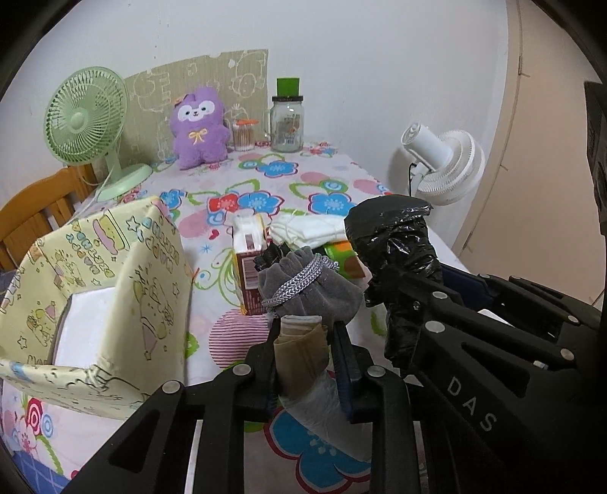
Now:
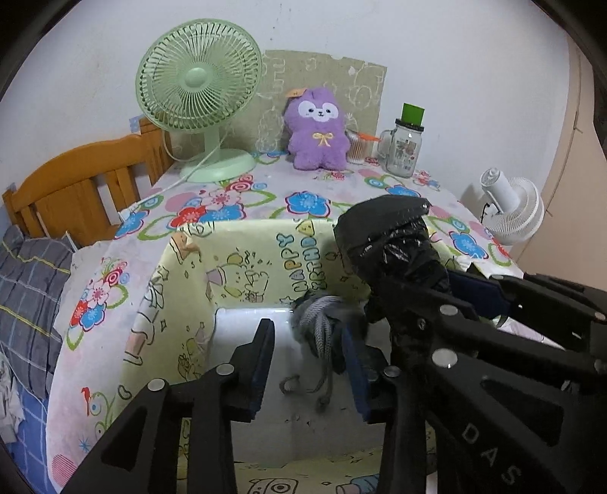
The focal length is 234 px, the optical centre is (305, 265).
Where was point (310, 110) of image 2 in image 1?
[187, 113]
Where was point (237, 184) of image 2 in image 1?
[127, 196]
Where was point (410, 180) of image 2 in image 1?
[297, 154]
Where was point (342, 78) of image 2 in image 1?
[224, 73]
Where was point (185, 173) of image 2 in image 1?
[96, 194]
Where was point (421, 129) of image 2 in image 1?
[300, 99]
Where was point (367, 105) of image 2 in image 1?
[252, 91]
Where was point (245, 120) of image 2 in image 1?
[145, 136]
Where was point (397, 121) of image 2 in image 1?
[274, 98]
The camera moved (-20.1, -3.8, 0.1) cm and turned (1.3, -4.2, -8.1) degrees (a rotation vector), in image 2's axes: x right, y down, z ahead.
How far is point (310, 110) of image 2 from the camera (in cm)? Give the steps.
Same point in image 1: (187, 113)
Lens distortion: too large to triangulate
Depth by eye ≈ 42.5 cm
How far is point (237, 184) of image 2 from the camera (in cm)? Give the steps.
Same point in image 1: (127, 196)
Lens distortion: too large to triangulate
Depth by eye ≈ 40.5 cm
